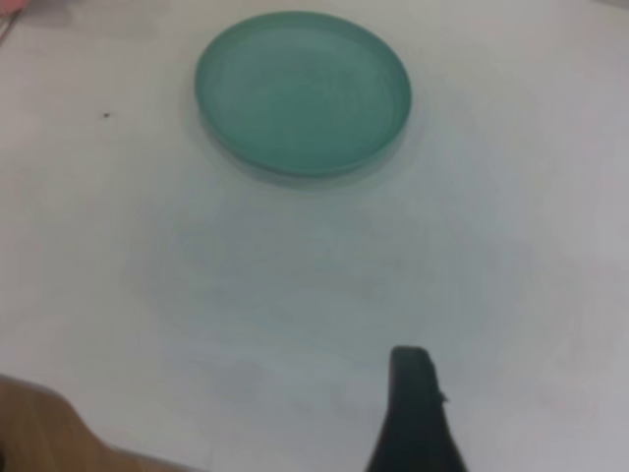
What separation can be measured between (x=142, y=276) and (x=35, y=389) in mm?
109

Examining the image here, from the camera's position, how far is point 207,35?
61.3cm

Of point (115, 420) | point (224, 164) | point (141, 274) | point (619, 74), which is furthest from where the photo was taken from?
point (619, 74)

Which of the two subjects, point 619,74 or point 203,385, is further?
point 619,74

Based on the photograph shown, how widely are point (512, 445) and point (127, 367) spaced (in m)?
0.278

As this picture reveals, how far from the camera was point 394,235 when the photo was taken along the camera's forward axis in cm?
50.5

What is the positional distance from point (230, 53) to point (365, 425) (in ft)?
1.230

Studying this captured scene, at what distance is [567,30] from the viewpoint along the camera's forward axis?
65.7cm

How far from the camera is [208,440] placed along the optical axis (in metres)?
0.410

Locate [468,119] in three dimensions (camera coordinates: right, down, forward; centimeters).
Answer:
(15.4, -11.8, 58.0)

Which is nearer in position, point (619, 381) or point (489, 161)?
point (619, 381)

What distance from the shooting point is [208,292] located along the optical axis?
0.467m

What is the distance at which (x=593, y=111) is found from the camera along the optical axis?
1.956 ft

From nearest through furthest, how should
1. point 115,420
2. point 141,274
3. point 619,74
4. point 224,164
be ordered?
point 115,420
point 141,274
point 224,164
point 619,74

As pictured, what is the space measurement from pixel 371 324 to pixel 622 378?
19.2 cm

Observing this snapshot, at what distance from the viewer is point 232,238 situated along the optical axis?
49.3 centimetres

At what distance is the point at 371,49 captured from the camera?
60.7cm

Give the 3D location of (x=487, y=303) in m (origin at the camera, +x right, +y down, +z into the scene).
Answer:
(0.143, 0.050, 0.479)

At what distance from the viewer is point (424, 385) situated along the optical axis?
0.354ft

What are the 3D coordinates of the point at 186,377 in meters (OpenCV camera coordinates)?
(-0.088, 0.098, 0.431)

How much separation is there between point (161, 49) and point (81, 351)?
1.039ft

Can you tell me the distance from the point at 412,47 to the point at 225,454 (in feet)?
1.449

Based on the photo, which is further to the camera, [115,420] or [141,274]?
[141,274]
